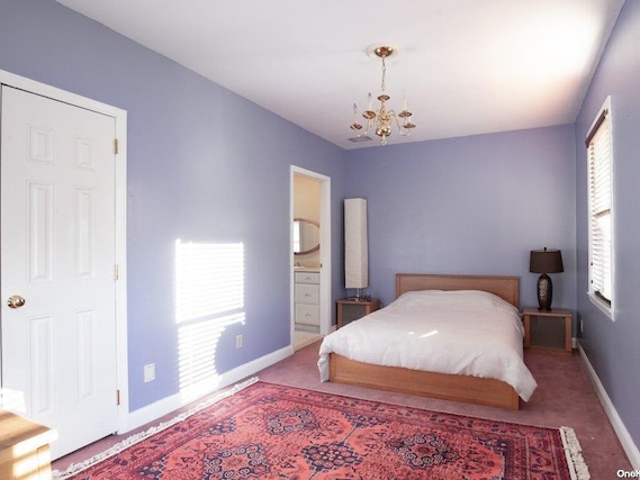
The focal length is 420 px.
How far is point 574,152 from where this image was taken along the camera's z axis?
4.64 m

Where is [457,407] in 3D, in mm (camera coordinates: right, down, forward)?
(994, 1214, 3042)

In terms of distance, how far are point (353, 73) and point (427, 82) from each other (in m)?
0.64

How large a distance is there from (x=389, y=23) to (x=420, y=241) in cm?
331

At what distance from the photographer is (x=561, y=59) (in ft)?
9.89

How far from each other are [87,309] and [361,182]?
406 cm

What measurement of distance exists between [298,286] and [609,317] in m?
3.63

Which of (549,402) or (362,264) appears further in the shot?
(362,264)

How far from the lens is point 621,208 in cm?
244

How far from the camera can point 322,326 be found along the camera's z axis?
17.7ft

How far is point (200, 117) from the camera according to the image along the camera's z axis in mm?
3339

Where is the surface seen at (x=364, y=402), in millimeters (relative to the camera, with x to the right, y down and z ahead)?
(334, 1209, 3119)

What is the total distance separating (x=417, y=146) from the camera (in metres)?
5.45

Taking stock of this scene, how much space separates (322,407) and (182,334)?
116 cm

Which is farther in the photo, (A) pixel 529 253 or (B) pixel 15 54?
(A) pixel 529 253

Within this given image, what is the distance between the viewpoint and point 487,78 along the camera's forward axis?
11.0 ft

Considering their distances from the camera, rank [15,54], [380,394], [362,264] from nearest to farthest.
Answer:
[15,54]
[380,394]
[362,264]

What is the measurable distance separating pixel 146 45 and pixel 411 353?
2.91 meters

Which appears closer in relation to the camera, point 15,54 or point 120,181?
point 15,54

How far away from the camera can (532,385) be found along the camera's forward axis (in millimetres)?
2902

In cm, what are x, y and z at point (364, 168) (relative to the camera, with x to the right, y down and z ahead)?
(62, -99, 581)

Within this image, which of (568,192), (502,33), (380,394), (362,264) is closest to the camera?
(502,33)

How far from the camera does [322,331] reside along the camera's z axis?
212 inches
